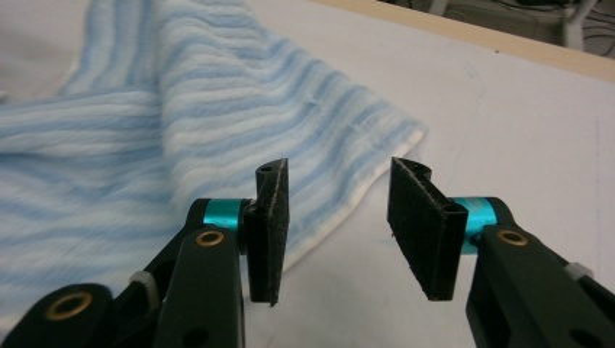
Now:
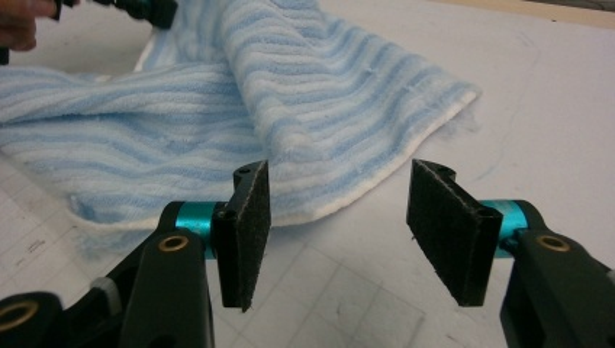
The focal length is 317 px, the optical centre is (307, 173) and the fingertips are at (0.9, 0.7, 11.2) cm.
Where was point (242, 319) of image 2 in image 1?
out of view
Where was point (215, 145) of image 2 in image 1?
[130, 196]
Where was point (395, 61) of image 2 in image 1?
[340, 93]
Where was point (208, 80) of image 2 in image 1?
[126, 114]
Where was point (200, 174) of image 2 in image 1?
[107, 234]
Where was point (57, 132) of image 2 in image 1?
out of view
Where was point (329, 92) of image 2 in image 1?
[269, 128]
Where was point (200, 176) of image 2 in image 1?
[107, 236]
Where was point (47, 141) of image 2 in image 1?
out of view
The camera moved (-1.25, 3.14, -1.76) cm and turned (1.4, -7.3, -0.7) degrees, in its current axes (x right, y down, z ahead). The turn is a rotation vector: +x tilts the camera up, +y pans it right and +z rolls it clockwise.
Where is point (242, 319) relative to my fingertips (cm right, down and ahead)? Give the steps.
Same point in image 1: out of view, so can't triangulate
Depth by eye ≈ 13.3 cm
Right of the camera = (x - centre x) * depth / focal length = (242 - 307) * 13.3 / 317 = -2.7 cm
Down from the camera = (y - centre y) * depth / focal length = (319 - 173) * 13.3 / 317 = 6.1 cm
Offset = (right, down, depth) - fingertips = (-2.7, 6.1, 13.3) - (0.9, 0.7, 11.2) = (-3.6, 5.4, 2.1) cm
Between the fingers? no
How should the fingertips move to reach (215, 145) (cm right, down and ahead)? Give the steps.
Same point in image 1: (130, 196)
Lens distortion: small
With the camera's turn undone = (130, 196) rotated by (-1.4, 7.3, 0.7) degrees = (179, 200)
Shift in y = 200 - 145 = 55 px
Pixels from centre = 200 - 173 = 27 px
Depth = (focal length * move down - pixels from centre * move ahead) / shift = (317 * 3.14 - 27 * (-1.76)) / 55 = (995.38 - (-47.52)) / 55 = 1042.9 / 55 = 19.0 cm
Right of the camera = (x - centre x) * depth / focal length = (215 - 307) * 19.0 / 317 = -5.5 cm
Down from the camera = (y - centre y) * depth / focal length = (145 - 173) * 19.0 / 317 = -1.7 cm
Offset = (right, down, depth) - fingertips = (-5.5, -1.7, 19.0) - (0.9, 0.7, 11.2) = (-6.4, -2.4, 7.8) cm
Between the fingers? no
